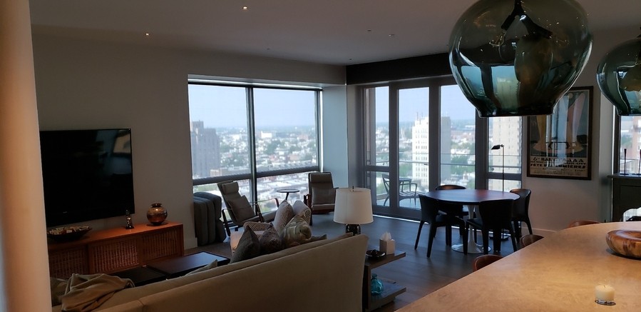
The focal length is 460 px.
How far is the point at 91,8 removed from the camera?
13.7 ft

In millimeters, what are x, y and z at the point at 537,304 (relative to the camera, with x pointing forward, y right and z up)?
(1936, 921, -628)

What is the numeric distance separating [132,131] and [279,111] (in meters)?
3.23

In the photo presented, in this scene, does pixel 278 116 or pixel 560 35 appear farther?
pixel 278 116

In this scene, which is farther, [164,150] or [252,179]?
[252,179]

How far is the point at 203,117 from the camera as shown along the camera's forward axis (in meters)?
7.47

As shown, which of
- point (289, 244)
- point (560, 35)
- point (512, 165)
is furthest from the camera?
point (512, 165)

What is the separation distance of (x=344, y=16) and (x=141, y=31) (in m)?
2.30

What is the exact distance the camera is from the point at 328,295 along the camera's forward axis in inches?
136

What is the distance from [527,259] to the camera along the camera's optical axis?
102 inches

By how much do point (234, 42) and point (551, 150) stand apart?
4.65 metres

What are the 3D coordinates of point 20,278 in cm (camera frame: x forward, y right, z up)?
(178, -117, -48)

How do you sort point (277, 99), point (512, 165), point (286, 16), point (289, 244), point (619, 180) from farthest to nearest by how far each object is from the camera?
point (277, 99) → point (512, 165) → point (619, 180) → point (286, 16) → point (289, 244)

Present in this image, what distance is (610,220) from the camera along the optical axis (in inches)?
241

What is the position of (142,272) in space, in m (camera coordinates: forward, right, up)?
(4.44, -1.73, -1.13)

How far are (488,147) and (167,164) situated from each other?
194 inches

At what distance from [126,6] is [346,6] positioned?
200 cm

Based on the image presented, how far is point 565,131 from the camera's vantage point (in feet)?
20.7

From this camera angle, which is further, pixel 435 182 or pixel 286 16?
pixel 435 182

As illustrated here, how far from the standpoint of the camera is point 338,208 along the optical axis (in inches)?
164

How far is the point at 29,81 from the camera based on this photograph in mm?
1785

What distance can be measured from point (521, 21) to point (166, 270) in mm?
4078

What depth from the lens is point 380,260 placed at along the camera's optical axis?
165 inches
